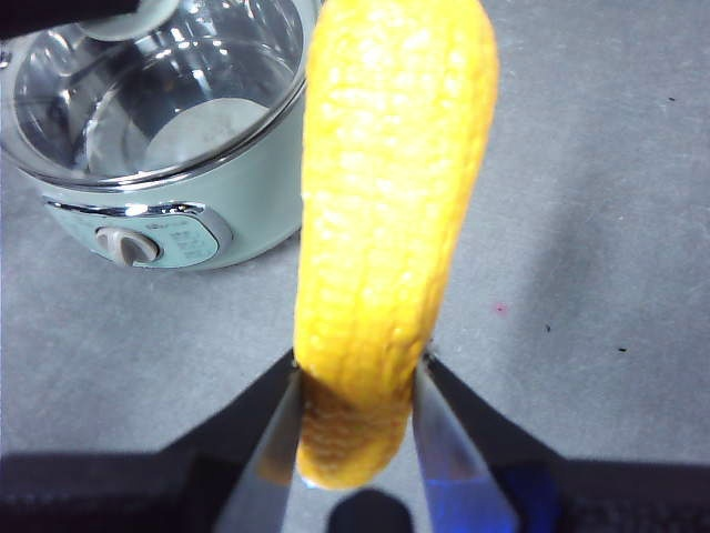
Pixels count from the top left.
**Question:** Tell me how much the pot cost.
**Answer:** I can't tell the pot's price from this photo.

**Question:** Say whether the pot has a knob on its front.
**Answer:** Yes, there is a knob on the front of the pot.

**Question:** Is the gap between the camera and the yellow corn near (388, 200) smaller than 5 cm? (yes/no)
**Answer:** No.

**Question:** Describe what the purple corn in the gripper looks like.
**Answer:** The corn in the gripper is yellow rather than purple, with rows of kernels along its length.

